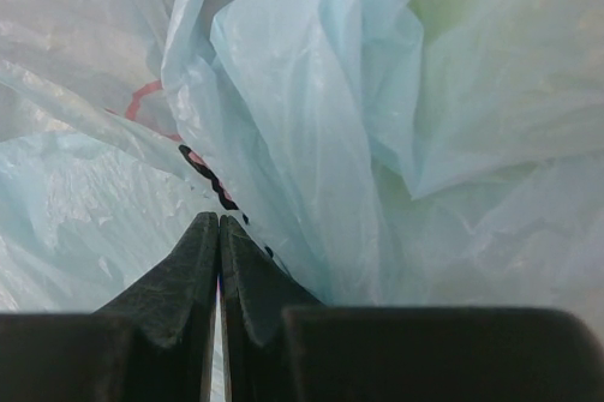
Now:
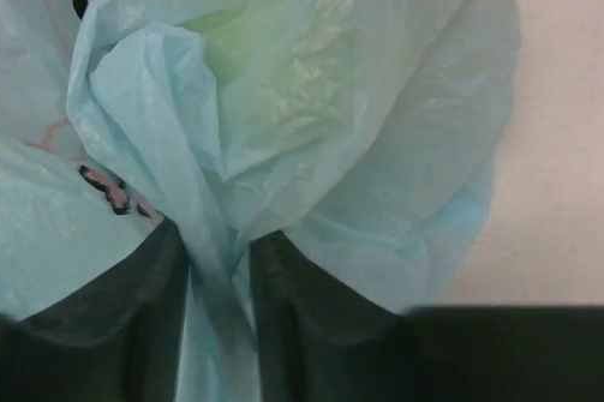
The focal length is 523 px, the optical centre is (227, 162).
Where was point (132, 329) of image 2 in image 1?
on the gripper
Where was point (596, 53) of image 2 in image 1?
out of view
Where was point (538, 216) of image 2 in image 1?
out of view
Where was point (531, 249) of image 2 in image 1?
out of view
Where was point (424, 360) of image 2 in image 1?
on the gripper
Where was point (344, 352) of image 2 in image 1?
on the gripper
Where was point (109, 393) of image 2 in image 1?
on the gripper
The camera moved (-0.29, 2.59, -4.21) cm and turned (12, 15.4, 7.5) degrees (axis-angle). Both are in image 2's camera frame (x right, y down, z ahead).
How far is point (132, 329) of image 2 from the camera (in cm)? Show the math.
In image 1: it moves with the camera, so can't triangulate
Estimated depth ≈ 7.0 cm
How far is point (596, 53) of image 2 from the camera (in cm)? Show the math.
In image 1: out of view, so can't triangulate
Estimated depth ≈ 20.0 cm
